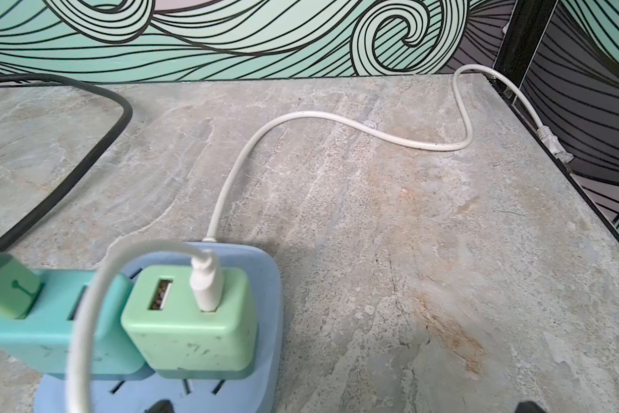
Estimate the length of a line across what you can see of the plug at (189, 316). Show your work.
True size ~ 4.7 cm
Edge pixels: (189, 266), (189, 378)
Size in the image = 378 - 266 = 112 px
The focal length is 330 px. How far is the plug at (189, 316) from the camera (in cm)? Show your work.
Depth = focal length * true size / size in the image = 330 * 4.7 / 112 = 13.8 cm
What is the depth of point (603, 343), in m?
0.20
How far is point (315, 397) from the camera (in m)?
0.17
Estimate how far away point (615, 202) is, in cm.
30.8
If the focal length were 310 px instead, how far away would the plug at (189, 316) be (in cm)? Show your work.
Depth = focal length * true size / size in the image = 310 * 4.7 / 112 = 13.0 cm
